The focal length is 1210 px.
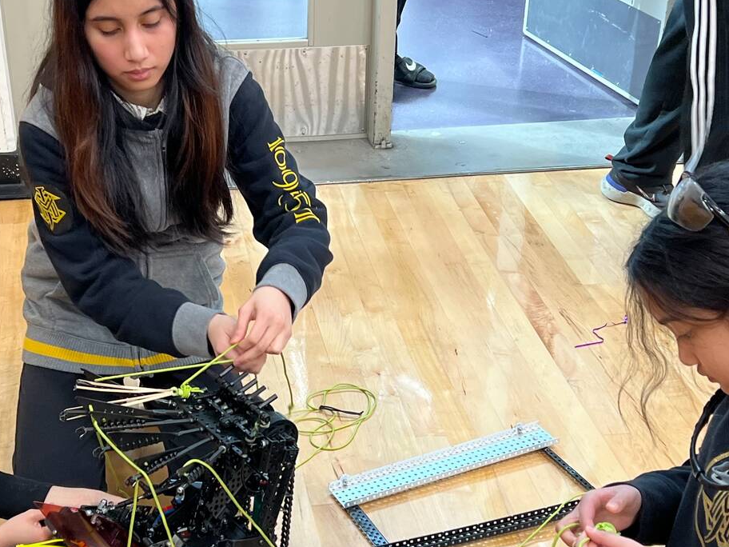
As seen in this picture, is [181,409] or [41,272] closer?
[181,409]

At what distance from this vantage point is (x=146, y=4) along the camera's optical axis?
1.75 m

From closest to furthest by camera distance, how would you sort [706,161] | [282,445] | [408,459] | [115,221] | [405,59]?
[282,445] < [115,221] < [408,459] < [706,161] < [405,59]

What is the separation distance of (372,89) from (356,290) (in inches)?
40.2

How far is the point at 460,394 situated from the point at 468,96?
186 centimetres

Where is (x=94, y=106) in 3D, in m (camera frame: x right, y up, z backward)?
(-0.42, 0.26, -1.86)

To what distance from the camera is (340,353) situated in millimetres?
2644

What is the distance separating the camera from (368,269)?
9.91 ft

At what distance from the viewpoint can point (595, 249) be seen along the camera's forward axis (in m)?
3.17

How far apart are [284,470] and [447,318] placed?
1.22 meters

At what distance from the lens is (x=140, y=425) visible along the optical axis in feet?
5.42

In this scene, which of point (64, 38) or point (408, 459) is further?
point (408, 459)

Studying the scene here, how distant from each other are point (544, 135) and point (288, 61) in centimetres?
83

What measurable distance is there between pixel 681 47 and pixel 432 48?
4.88 feet

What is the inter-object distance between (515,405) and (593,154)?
144 centimetres

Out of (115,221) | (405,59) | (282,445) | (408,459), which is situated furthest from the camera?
(405,59)

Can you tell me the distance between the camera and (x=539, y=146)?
3.78m

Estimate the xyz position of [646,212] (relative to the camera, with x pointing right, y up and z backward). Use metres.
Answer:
(0.76, 0.16, -3.38)

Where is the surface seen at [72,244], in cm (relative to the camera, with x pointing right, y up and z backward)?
(-47, 5, -192)

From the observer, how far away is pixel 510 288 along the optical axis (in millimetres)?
2951

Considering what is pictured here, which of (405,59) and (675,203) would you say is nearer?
(675,203)

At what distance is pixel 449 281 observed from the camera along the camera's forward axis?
2974 millimetres

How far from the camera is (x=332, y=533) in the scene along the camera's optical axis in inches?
82.2
